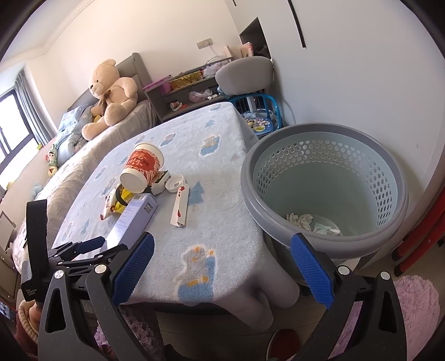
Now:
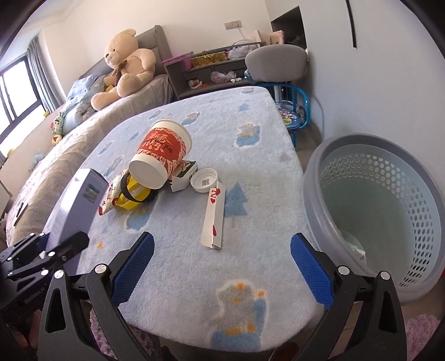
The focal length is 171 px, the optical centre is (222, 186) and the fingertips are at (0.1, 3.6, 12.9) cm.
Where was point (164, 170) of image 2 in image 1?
[144, 178]
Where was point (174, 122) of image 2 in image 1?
[149, 144]
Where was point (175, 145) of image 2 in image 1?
[150, 160]
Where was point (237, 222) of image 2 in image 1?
[196, 207]
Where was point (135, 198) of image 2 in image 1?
[128, 203]
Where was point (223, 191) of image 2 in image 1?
[187, 188]
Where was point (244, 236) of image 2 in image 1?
[200, 216]
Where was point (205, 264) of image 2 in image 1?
[174, 238]
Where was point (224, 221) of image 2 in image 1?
[188, 208]
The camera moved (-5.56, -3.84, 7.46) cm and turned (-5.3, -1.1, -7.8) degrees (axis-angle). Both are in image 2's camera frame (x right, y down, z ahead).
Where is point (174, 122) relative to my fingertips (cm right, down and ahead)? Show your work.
Match in image 1: (149, 144)
Lens distortion: too large to triangulate
Estimated depth: about 22.1 cm
Right of the camera: about -6.7 cm
Down from the camera: about -8.9 cm
Offset = (right, down, depth) - fingertips = (-6.7, -8.9, 22.1) - (0.1, 3.6, 12.9) = (-6.8, -12.5, 9.2) cm
Between the fingers? no
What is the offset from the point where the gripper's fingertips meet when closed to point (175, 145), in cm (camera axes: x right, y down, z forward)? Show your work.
Match in image 1: (150, 160)
Lens distortion: too large to triangulate
Estimated depth: about 21.3 cm
Right of the camera: about -6.1 cm
Down from the camera: about -5.3 cm
Offset = (right, down, depth) - fingertips = (-6.1, -5.3, 21.3) - (0.1, 3.6, 12.9) = (-6.2, -8.9, 8.4) cm
Between the fingers? no
